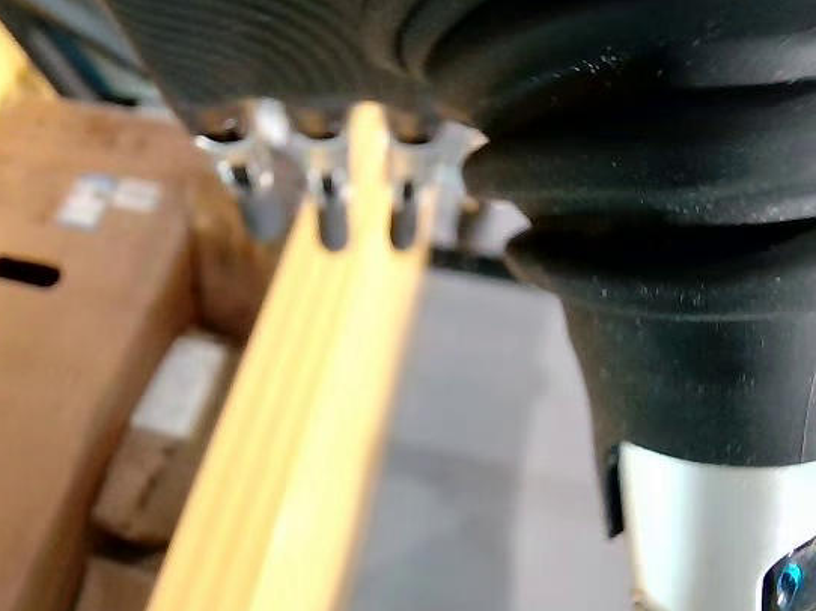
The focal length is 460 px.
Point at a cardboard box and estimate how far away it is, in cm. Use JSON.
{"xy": [155, 465], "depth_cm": 43.9}
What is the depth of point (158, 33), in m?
0.075
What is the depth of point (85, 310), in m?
0.448
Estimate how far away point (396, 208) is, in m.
0.136
